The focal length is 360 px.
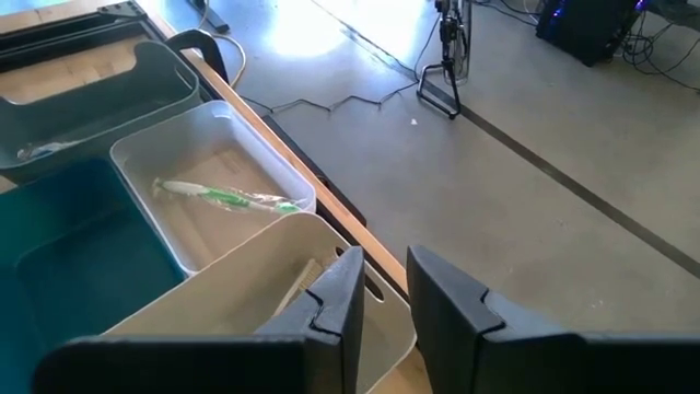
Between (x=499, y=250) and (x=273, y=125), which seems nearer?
(x=499, y=250)

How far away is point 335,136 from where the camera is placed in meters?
1.718

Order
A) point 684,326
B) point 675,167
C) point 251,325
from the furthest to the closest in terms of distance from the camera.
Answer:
point 675,167 > point 684,326 > point 251,325

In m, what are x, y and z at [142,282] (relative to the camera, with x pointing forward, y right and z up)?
(0.326, -0.200, -0.081)

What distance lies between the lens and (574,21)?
2.248 metres

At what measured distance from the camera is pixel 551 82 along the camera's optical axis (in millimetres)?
2102

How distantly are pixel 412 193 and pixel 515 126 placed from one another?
2.441ft

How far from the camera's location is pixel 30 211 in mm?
326

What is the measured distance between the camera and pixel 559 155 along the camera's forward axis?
5.617ft

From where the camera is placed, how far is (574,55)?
2.315 metres

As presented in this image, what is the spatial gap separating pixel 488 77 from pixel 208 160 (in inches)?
80.53

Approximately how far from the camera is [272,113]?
5.918 feet

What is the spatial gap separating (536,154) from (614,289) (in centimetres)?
69.1

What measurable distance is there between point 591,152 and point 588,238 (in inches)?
21.47

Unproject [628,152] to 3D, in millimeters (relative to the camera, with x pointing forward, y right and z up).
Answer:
(1757, 1366, 220)

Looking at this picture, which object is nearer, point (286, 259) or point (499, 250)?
point (286, 259)

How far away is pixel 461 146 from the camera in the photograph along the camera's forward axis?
171.7 cm

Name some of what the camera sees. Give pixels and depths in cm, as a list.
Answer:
- green toothbrush [231,197]: 36.1 cm
